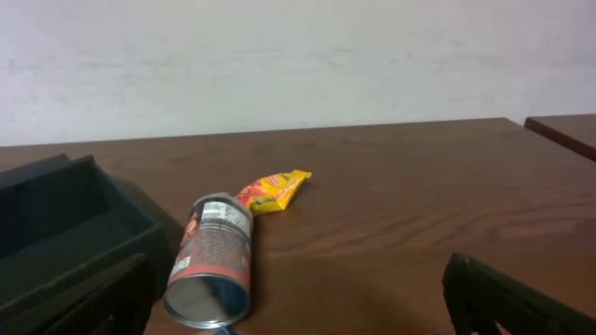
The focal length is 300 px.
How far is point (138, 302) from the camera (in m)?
0.087
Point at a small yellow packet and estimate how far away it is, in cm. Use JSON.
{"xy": [265, 196], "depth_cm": 37.3}
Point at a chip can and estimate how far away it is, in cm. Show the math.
Position in the image: (208, 296)
Edges: (176, 259), (250, 261)
Apparent size = √((250 − 176)² + (261 − 259)²) = 74 px
True size ≈ 5.9 cm
Distance = focal length × true size / apparent size = 300 × 5.9 / 74 = 23.9 cm
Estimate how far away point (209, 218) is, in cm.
27.2
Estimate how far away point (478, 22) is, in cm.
53.7
